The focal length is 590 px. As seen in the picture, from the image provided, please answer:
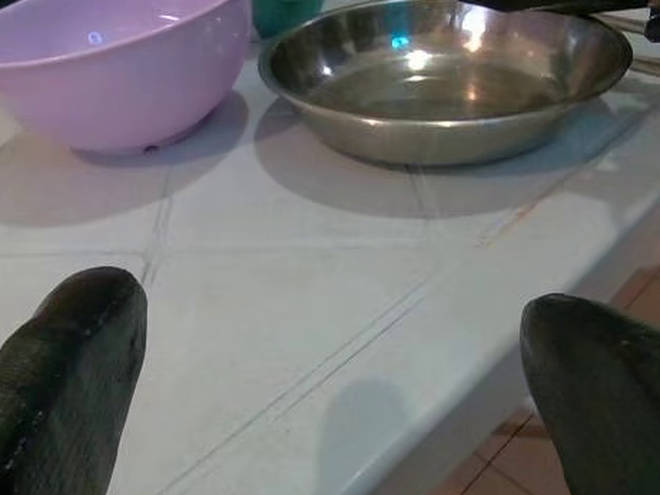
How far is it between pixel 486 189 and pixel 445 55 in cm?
11.6

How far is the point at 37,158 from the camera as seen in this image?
0.306 m

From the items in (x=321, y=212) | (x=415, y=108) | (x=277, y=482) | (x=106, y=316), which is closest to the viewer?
(x=106, y=316)

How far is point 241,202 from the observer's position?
0.246 metres

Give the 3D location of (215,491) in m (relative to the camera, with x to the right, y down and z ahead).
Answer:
(-0.028, 0.061, 0.141)

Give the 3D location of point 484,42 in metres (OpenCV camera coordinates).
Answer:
(0.079, -0.106, 0.311)

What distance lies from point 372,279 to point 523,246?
0.052 meters

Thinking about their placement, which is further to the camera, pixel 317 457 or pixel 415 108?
pixel 415 108

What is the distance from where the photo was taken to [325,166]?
0.260m

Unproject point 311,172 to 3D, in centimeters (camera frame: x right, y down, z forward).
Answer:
(-0.8, -3.3, 25.7)

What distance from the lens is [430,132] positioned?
0.740 ft

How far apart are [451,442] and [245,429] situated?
5.7 centimetres

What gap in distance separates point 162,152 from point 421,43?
15.0 centimetres

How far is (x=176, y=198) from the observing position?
0.256 metres

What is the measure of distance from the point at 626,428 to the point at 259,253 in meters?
0.158

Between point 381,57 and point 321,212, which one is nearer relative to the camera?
point 321,212

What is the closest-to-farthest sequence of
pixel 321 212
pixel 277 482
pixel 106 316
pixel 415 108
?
1. pixel 106 316
2. pixel 277 482
3. pixel 321 212
4. pixel 415 108

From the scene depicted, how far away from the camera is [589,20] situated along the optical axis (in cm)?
27.8

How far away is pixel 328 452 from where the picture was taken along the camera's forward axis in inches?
5.80

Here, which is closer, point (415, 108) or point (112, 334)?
point (112, 334)

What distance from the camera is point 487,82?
11.62 inches

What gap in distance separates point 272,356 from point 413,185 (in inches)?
3.97

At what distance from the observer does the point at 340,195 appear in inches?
9.47
